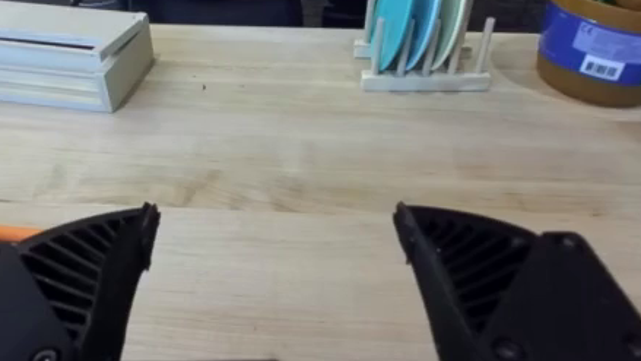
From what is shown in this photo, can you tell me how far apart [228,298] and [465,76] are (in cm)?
32.2

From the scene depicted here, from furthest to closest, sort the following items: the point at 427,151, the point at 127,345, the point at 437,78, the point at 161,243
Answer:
1. the point at 437,78
2. the point at 427,151
3. the point at 161,243
4. the point at 127,345

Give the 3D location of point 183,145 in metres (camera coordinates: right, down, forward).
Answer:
(-0.114, -0.029, 0.435)

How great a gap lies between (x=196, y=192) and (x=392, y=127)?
181 millimetres

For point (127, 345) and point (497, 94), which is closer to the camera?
point (127, 345)

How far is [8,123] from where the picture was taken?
44.3cm

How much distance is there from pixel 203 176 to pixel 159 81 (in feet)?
0.485

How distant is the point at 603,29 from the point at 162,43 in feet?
1.397

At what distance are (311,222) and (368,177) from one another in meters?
0.067

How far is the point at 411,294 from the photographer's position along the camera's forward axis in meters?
0.343

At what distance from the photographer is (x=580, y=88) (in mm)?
523

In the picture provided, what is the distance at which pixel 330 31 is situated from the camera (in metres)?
0.597

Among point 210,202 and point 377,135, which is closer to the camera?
point 210,202

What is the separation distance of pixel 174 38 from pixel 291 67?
141 millimetres

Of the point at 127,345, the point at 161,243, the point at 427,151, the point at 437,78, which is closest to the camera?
the point at 127,345

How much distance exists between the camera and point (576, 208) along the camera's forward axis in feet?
1.362

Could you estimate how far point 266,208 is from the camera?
38.8cm

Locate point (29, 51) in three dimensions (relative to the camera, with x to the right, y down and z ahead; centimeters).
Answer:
(-26.8, -11.9, 46.9)

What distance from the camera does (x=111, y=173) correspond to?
405mm

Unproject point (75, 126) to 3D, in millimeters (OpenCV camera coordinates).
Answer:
(-213, -47, 445)

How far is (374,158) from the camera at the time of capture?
0.438 meters

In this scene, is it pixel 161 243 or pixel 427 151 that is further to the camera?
pixel 427 151

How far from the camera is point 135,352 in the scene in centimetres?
29.9
